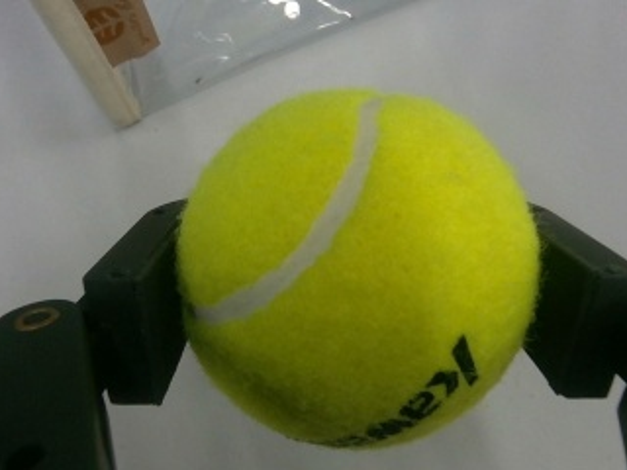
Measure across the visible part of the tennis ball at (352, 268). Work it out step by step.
True span ~ 6.5 cm
Edges: (179, 268), (537, 268)
Span in the image = 537 - 179 = 358 px
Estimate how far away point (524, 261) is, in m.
0.07
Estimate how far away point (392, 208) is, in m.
0.06
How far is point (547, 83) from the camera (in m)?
0.15
